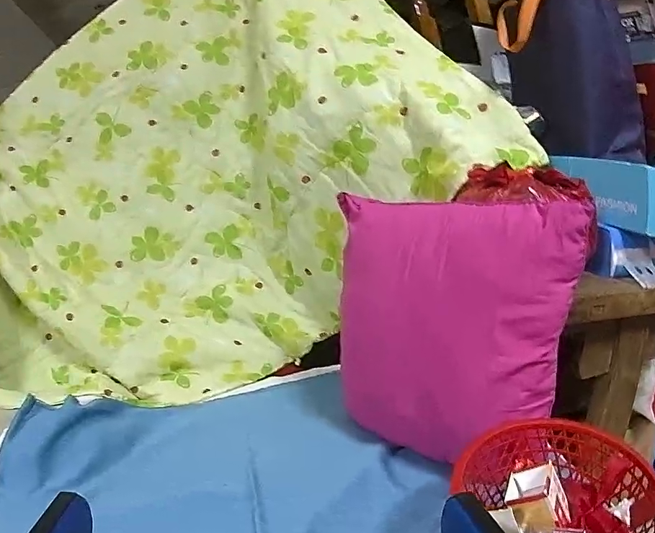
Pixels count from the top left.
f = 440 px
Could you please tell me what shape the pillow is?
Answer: Roughly square
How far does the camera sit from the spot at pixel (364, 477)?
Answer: 22.3 in
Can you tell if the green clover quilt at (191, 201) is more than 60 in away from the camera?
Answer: No
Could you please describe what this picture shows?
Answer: A bright pink pillow stands on a blue cloth in front of a pale green fabric with a clover pattern, with a red plastic basket and a cluttered wooden table nearby.
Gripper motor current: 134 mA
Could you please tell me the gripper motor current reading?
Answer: The gripper motor current is 134 mA.
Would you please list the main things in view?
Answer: Pillow, clover-patterned fabric, blue cloth, red basket, wooden table, boxes, dark bag
